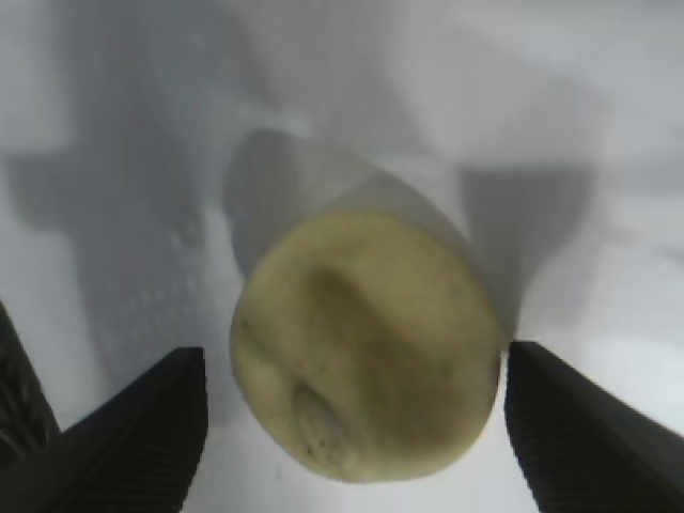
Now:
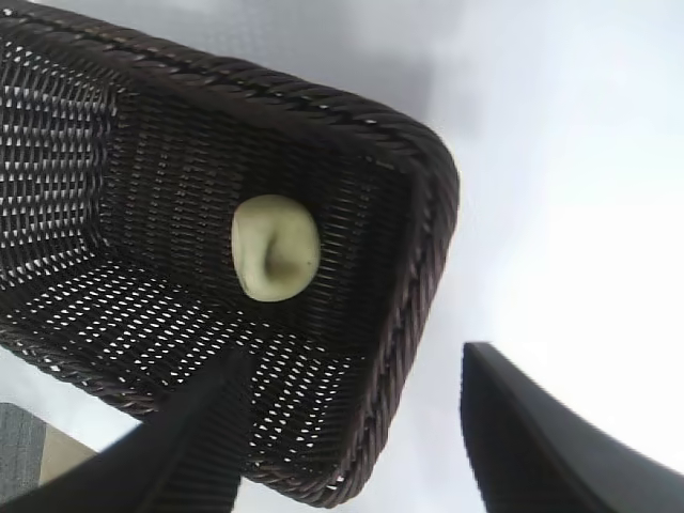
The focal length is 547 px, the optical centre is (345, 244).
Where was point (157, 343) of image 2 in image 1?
out of view
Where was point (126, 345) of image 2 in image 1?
out of view
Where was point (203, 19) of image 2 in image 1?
out of view
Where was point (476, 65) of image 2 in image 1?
out of view
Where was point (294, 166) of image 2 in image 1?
out of view
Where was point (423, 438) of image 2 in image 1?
out of view
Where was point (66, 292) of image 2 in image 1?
out of view
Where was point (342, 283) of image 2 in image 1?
out of view
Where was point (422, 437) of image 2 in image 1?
out of view
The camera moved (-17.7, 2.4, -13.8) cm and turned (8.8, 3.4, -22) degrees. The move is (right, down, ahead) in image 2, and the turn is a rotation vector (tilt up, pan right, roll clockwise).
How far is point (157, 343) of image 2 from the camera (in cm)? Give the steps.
In image 1: out of view, so can't triangulate
Depth by eye ~ 33.0 cm
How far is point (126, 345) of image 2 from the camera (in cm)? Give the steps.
In image 1: out of view, so can't triangulate
Depth by eye ~ 32.5 cm
